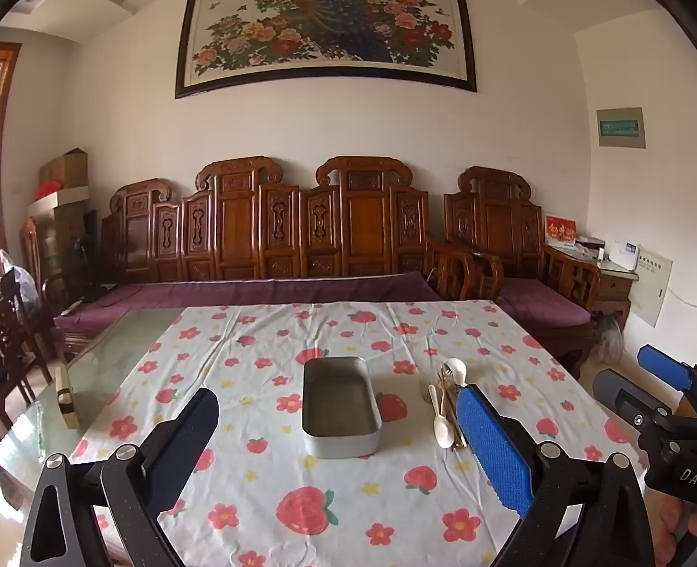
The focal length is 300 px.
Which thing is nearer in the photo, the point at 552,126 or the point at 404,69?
the point at 404,69

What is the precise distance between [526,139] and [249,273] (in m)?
1.915

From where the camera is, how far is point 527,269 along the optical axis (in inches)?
63.10

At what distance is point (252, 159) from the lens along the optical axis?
1472 millimetres

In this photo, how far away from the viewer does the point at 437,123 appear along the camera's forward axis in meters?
1.478

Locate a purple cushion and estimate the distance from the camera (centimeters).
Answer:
(261, 292), 135.0 centimeters

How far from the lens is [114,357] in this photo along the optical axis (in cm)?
60.4

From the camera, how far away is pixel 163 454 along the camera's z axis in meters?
0.061

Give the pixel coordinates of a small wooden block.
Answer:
(66,396)

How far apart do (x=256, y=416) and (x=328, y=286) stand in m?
0.962

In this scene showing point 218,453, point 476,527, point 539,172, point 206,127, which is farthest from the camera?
point 539,172

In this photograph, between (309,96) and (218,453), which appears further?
(309,96)

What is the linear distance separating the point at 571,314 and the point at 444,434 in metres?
1.114

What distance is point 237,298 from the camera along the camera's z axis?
127.6 centimetres

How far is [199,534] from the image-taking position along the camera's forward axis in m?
0.241

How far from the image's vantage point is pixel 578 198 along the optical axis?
1.597 meters

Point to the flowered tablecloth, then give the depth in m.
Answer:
(289, 522), 0.285 m

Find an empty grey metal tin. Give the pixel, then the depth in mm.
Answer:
(341,407), 506 mm

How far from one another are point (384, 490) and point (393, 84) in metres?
1.793

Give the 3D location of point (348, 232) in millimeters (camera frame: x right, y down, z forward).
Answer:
(-2, -271, 1559)

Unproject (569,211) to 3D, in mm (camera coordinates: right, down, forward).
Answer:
(1565, -540, 1623)
